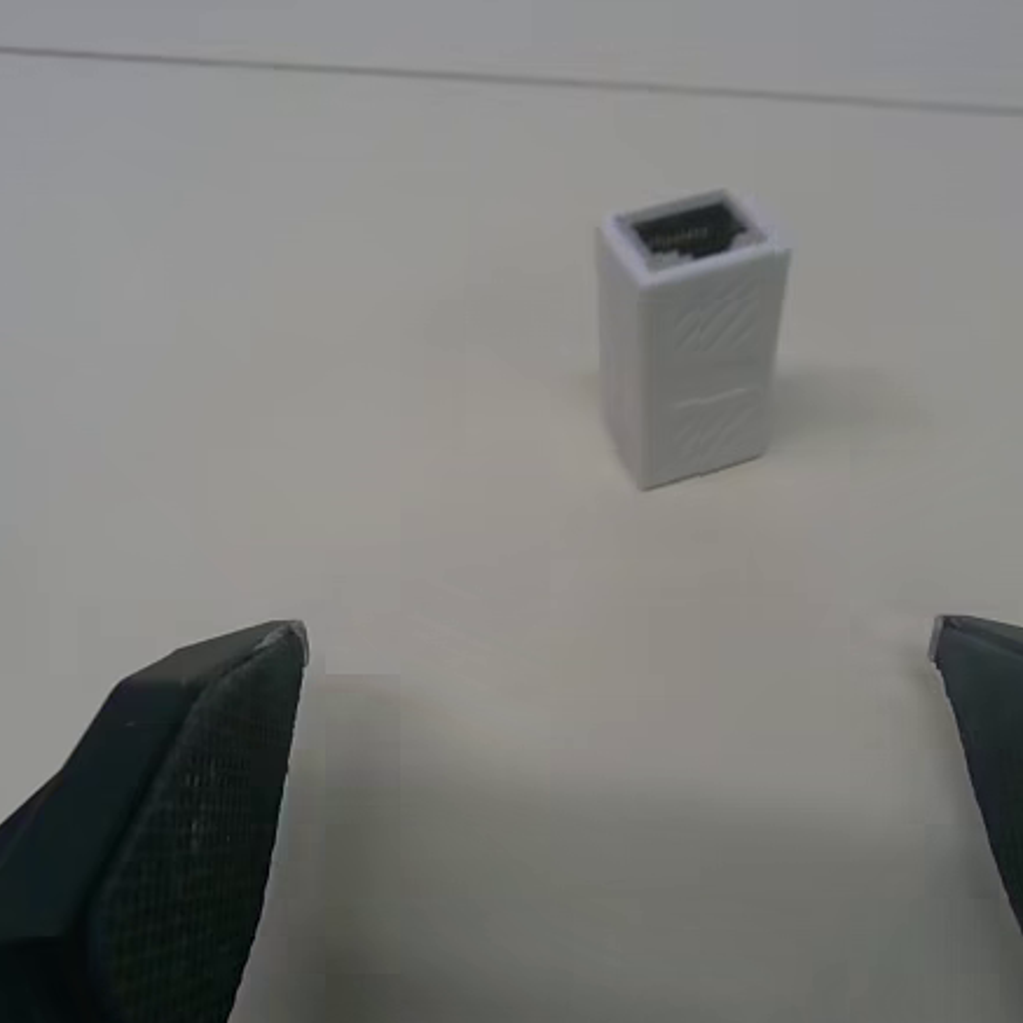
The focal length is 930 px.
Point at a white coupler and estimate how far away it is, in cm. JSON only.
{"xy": [694, 342], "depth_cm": 10.9}
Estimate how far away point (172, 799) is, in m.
0.065
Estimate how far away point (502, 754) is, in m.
0.104
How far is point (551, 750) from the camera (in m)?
0.105
